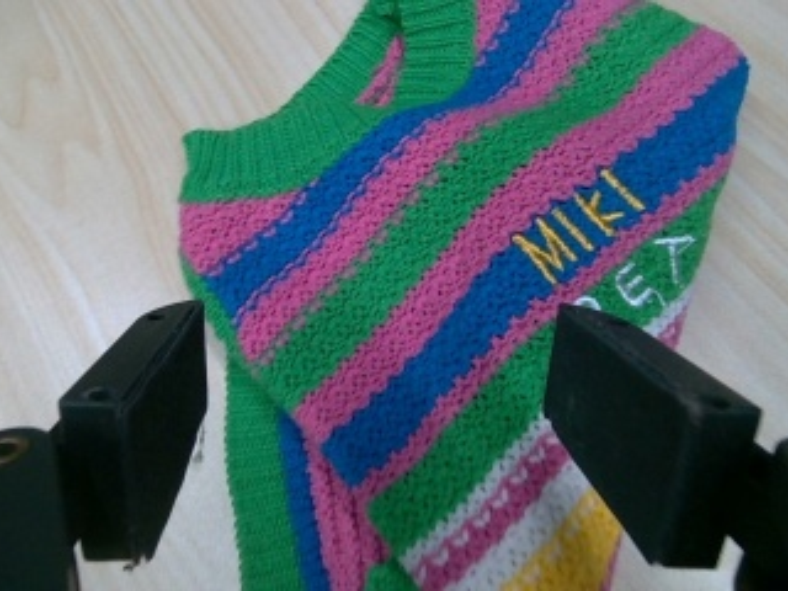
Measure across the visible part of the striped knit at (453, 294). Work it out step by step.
Real span ≈ 12.4 cm
Edge pixels: (198, 294), (688, 294)
Span in the image = 688 - 198 = 490 px
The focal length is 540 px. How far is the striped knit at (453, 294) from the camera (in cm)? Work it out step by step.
Depth = focal length * real span / span in the image = 540 * 12.4 / 490 = 13.7 cm
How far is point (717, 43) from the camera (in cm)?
14.4
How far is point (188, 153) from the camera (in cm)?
16.9
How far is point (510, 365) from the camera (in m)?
0.13
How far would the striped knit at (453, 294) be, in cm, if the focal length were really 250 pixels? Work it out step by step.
Depth = focal length * real span / span in the image = 250 * 12.4 / 490 = 6.3 cm
